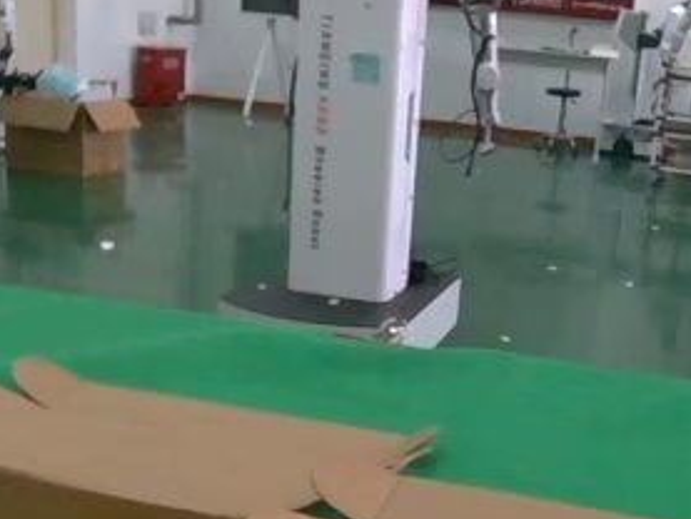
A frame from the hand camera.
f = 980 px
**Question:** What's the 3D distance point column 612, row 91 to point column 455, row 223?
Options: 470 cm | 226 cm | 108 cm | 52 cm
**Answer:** 226 cm

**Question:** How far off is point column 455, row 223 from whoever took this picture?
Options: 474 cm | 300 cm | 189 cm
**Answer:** 474 cm

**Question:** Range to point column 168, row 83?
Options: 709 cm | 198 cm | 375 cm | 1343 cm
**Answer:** 709 cm

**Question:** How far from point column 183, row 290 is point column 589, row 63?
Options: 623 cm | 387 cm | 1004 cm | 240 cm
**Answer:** 387 cm

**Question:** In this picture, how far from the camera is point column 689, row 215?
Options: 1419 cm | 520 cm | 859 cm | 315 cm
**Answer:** 520 cm

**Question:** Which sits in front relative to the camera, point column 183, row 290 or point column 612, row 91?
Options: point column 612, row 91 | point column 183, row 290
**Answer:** point column 183, row 290

